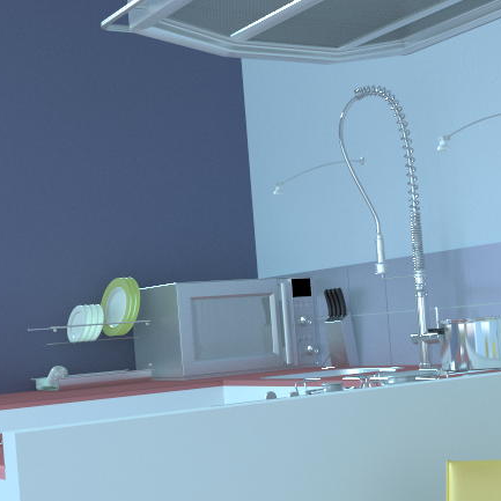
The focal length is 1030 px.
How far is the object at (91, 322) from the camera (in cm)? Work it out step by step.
Opposite edges: (93, 304), (91, 341)
Physical span ≈ 13.5 cm
Apparent span = √((93 - 91)² + (341 - 304)²) = 37 px
Distance from the camera = focal length × physical span / apparent span = 1030 × 13.5 / 37 = 375.8 cm
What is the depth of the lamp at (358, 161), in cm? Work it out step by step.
Opposite edges: (274, 189), (363, 156)
Physical span ≈ 33.3 cm
Apparent span = √((363 - 274)² + (189 - 156)²) = 95 px
Distance from the camera = focal length × physical span / apparent span = 1030 × 33.3 / 95 = 361.0 cm
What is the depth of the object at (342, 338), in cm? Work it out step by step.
Opposite edges: (336, 319), (344, 368)
Physical span ≈ 17.9 cm
Apparent span = √((344 - 336)² + (368 - 319)²) = 50 px
Distance from the camera = focal length × physical span / apparent span = 1030 × 17.9 / 50 = 368.7 cm
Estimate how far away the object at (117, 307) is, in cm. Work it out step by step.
Opposite edges: (118, 278), (118, 335)
Physical span ≈ 21.4 cm
Apparent span = 335 - 278 = 57 px
Distance from the camera = focal length × physical span / apparent span = 1030 × 21.4 / 57 = 386.7 cm
